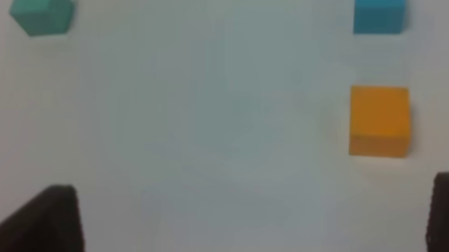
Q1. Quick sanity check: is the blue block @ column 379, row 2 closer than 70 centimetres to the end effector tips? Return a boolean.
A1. true

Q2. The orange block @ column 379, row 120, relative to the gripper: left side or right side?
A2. right

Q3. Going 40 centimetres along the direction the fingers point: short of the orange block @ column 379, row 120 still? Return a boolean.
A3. false

